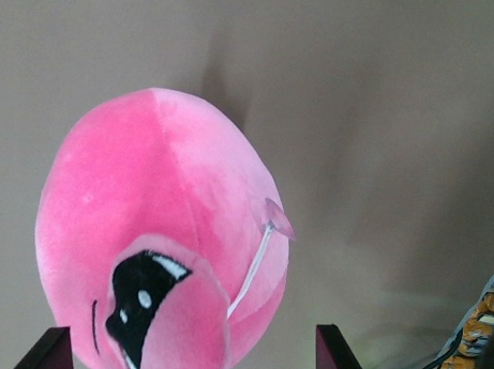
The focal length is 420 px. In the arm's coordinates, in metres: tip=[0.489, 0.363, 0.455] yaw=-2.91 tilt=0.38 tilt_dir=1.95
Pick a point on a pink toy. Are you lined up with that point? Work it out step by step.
Pink toy: pixel (165, 230)
Spot straight below the gripper: (193, 332)
Gap right in the image ≈ -0.009 m
Gap up in the image ≈ 0.036 m
Image right, in the arm's axes = (cos(yaw), sin(yaw)) = (cos(-2.91), sin(-2.91)) = (-0.973, -0.230)
Image up, in the arm's axes = (-sin(yaw), cos(yaw)) = (0.230, -0.973)
Move = gap right * image right + gap up * image up = -0.009 * (-0.973, -0.230) + 0.036 * (0.230, -0.973) = (0.017, -0.033) m
New position = tip + move = (0.489, 0.363) + (0.017, -0.033) = (0.506, 0.330) m
Distance to move = sqrt(0.017^2 + (-0.033)^2) = 0.037 m
Lined up (within 0.02 m)? 0.037 >= 0.02, so no
